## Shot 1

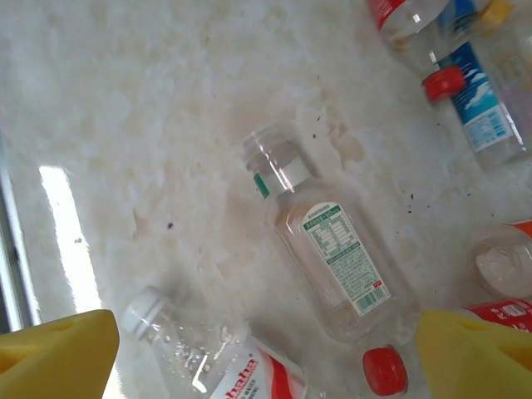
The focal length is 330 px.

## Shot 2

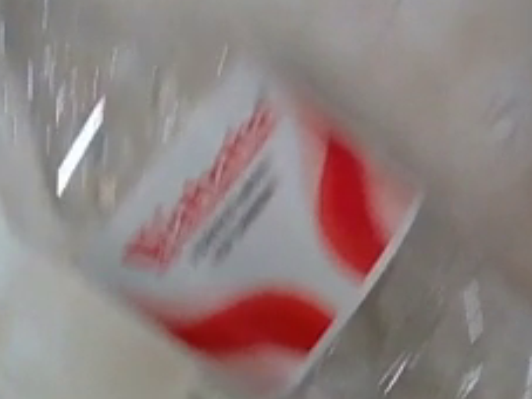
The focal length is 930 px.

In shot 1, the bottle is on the right.
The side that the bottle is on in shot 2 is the left.
